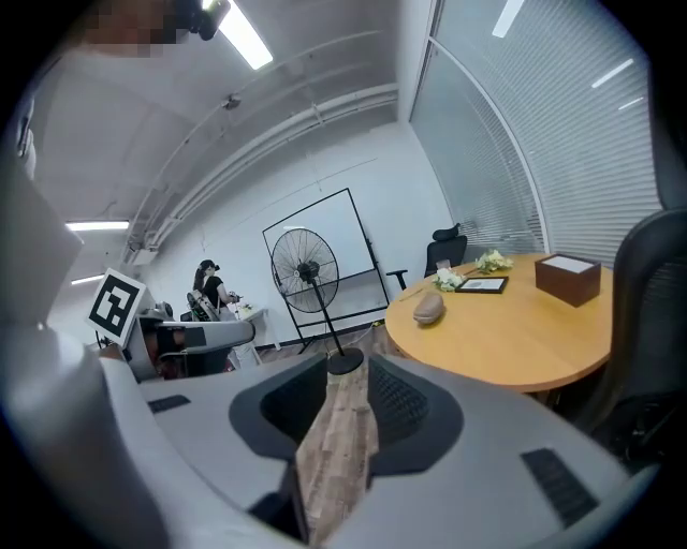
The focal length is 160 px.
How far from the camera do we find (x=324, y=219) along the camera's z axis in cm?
166.2

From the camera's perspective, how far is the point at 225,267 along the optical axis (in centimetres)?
238.9

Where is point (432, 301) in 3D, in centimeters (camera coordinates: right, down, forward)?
(28.6, 9.1, 50.8)

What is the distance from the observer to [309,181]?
1977 millimetres

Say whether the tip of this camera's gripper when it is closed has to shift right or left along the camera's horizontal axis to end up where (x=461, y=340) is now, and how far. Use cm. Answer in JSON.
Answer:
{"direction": "right", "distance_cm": 30.3}

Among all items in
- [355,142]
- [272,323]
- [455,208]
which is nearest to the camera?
[455,208]

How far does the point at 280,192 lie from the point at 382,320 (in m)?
2.279

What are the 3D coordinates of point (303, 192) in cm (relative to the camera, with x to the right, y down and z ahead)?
(-59.4, -111.6, 201.3)

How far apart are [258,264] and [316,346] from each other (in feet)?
4.846

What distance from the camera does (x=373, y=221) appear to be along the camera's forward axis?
1.914 meters

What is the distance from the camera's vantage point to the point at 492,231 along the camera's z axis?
0.996 meters

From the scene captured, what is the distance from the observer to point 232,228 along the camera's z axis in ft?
7.449

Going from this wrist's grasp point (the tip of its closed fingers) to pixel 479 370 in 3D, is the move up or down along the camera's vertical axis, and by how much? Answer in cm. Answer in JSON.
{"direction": "down", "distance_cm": 14.2}

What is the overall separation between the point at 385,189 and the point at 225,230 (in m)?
2.563

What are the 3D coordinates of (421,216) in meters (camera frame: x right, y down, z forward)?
(0.876, -0.698, 1.761)

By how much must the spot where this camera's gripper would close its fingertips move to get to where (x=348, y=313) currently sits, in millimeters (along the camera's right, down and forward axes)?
(22, 477, 2070)

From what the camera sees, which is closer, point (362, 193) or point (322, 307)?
point (322, 307)

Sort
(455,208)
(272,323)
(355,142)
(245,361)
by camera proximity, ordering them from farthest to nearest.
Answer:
(272,323)
(355,142)
(245,361)
(455,208)

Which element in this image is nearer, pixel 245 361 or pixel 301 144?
pixel 245 361

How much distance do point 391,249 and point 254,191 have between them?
217.7cm

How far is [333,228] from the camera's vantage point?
1661 mm

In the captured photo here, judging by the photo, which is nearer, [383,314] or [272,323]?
[383,314]

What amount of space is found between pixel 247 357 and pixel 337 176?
250.9 centimetres

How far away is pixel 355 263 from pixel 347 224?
1.343 feet

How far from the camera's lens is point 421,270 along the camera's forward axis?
1.874 metres

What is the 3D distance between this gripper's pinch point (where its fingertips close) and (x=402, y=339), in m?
0.433

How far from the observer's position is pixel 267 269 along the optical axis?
225.0 cm
